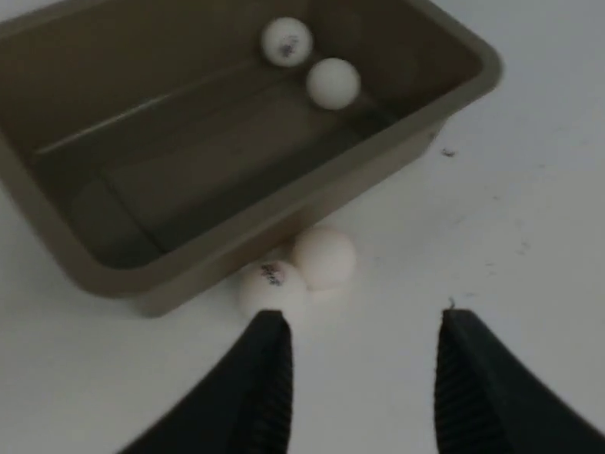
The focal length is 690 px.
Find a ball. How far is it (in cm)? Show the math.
Location: (334, 75)
Opposite edges: (307, 83), (360, 83)
Span in pixels = 360 - 307 = 53 px
Real span ≈ 4.1 cm
Depth = focal length * real span / span in pixels = 690 * 4.1 / 53 = 53.4 cm
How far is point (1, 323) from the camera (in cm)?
40.3
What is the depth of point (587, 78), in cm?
61.4
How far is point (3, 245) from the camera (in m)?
0.438
